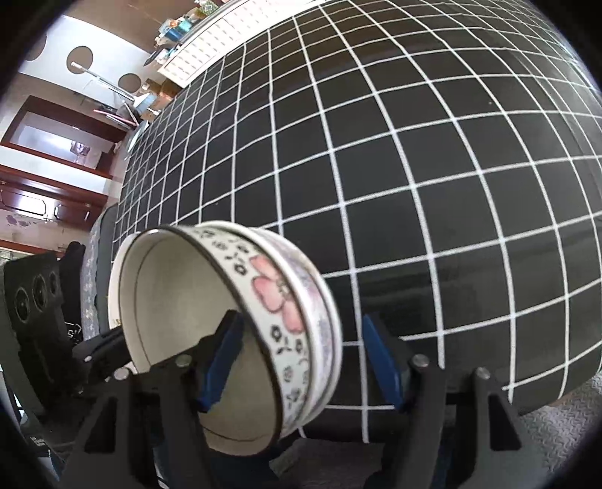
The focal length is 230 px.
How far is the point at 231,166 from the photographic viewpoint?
0.734ft

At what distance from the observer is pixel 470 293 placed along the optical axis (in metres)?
0.11

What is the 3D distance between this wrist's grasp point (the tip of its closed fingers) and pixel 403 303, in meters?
0.06

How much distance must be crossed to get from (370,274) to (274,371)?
9.3 cm

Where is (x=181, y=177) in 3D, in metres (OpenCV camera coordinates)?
(-0.167, -0.108, 0.275)

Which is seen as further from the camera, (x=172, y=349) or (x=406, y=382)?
(x=172, y=349)

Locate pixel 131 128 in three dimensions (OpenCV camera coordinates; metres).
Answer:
(-1.603, -1.199, 1.467)

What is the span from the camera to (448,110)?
12.5 cm

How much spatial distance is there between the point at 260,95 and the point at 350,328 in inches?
10.52

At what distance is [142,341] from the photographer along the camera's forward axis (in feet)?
0.37

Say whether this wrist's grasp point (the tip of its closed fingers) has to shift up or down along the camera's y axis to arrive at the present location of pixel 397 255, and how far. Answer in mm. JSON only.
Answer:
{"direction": "up", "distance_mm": 37}

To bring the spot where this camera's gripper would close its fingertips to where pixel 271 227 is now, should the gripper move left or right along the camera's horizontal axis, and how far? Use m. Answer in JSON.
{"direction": "left", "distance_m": 0.026}

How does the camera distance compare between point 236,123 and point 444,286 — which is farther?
point 236,123

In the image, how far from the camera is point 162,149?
33.7 cm

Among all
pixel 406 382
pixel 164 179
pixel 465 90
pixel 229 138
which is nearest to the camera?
pixel 406 382

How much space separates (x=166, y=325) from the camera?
4.94 inches

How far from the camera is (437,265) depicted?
123mm

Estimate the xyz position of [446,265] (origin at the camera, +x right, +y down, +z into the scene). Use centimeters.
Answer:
(8.8, 0.6, 12.1)

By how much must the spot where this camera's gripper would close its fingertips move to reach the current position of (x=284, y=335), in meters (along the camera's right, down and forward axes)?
(-0.008, -0.007, -0.047)

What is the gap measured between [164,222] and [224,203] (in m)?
0.13

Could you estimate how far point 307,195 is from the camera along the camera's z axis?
0.570ft

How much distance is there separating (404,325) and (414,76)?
0.677 feet

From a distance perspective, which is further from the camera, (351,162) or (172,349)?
(351,162)

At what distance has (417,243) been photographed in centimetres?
13.2

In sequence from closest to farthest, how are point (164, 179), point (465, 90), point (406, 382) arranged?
point (406, 382) < point (465, 90) < point (164, 179)

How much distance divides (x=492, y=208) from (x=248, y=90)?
0.30m

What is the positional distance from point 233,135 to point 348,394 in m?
0.28
